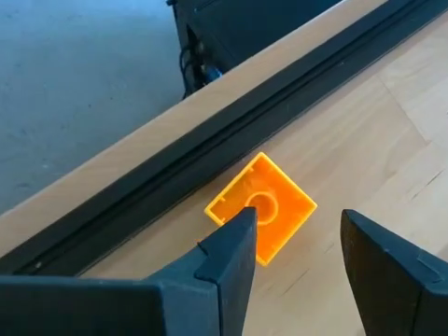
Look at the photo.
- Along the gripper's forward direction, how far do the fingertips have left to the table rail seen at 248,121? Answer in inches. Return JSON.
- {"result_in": 1.3}
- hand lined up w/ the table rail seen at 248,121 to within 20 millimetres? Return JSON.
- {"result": false}
